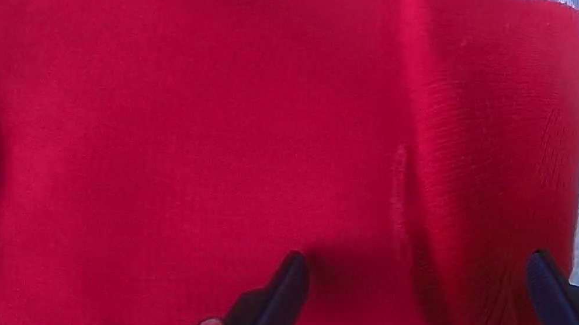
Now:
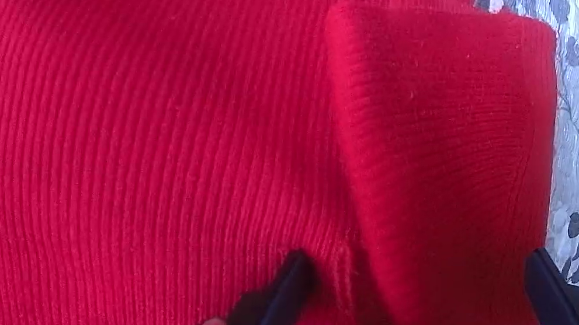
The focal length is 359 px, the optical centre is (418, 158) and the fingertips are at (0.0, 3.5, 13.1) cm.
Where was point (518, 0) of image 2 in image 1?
out of view
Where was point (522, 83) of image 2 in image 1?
[555, 59]
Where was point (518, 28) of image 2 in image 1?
[547, 14]
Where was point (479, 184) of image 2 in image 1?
[520, 148]
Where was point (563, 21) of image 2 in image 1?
out of view
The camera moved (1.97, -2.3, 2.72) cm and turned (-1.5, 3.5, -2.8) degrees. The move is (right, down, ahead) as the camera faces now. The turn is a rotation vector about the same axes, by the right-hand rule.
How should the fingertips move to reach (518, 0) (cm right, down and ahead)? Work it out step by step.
Same point in image 1: out of view, so can't triangulate
Estimated depth ≈ 20.7 cm
Right of the camera ≈ 6.4 cm
Down from the camera ≈ -10.1 cm
Offset = (right, down, depth) - fingertips = (6.4, -10.1, 20.7) - (0.0, 3.5, 13.1) = (6.4, -13.6, 7.6) cm
Between the fingers? no
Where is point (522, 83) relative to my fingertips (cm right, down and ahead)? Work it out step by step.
Same point in image 1: (555, 59)
Lens distortion: too large to triangulate
Estimated depth ≈ 16.7 cm
Right of the camera ≈ 5.1 cm
Down from the camera ≈ -3.7 cm
Offset = (right, down, depth) - fingertips = (5.1, -3.7, 16.7) - (0.0, 3.5, 13.1) = (5.1, -7.2, 3.6) cm
Between the fingers? no
